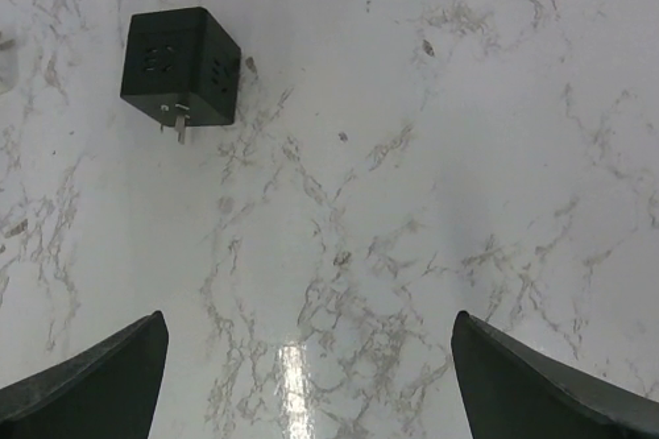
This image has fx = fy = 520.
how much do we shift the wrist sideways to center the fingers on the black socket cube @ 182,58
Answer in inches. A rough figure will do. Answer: left by 3 in
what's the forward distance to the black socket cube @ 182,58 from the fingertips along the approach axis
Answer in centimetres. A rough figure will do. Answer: approximately 23 cm
